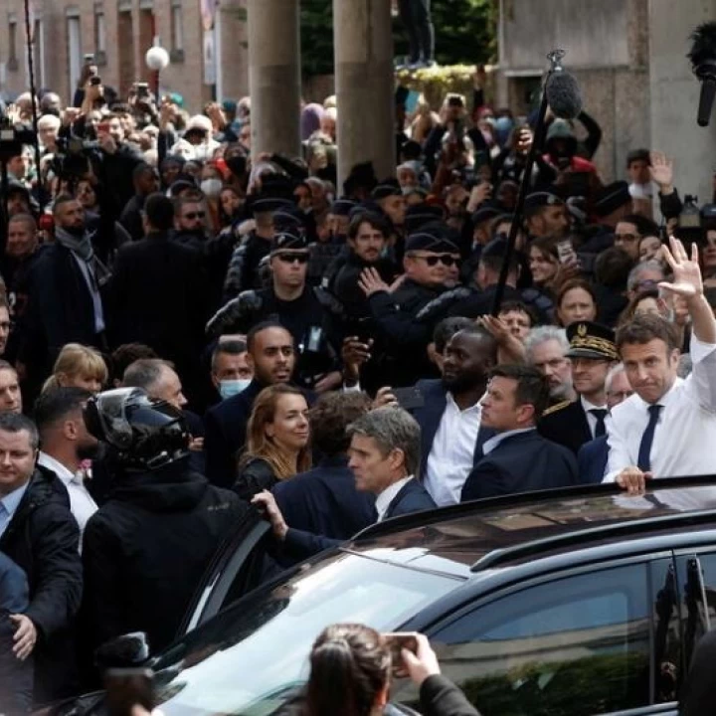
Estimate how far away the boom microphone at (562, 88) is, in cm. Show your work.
Edges: (548, 53), (575, 118)
Actual span across the view ~ 32.6 cm
Apparent span = sqrt((575 - 548)**2 + (118 - 53)**2) = 70 px
Focal length ~ 2260 px
Distance from the camera = focal length * actual span / apparent span = 2260 * 32.6 / 70 = 1052.5 cm
